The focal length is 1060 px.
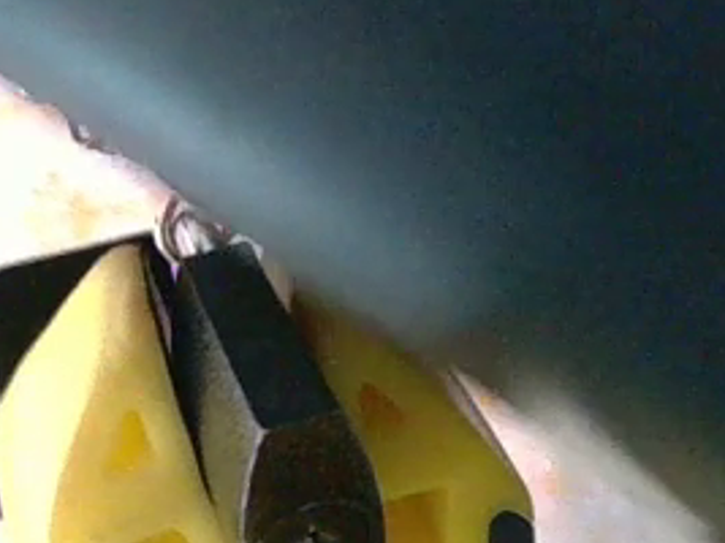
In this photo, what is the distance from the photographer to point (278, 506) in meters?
0.097

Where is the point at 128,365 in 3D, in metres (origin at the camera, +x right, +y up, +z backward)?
(-0.023, -0.009, -0.104)

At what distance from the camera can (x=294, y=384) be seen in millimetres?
97

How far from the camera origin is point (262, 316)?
103mm

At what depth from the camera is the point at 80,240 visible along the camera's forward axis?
672 millimetres

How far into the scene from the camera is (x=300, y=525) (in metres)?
0.098

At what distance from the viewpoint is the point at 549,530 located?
2.214ft

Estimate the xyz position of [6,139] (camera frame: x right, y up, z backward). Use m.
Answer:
(-0.223, 0.083, -0.663)

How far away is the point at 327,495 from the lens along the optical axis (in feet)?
0.322

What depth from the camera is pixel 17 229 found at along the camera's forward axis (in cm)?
67.0

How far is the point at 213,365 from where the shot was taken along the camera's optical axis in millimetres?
100
